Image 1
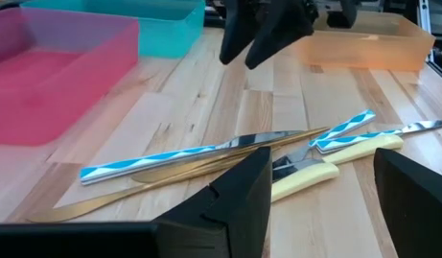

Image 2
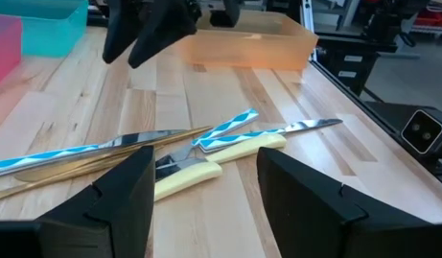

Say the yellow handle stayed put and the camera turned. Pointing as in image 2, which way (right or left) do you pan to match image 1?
Left

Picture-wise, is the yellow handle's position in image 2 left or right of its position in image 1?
Left

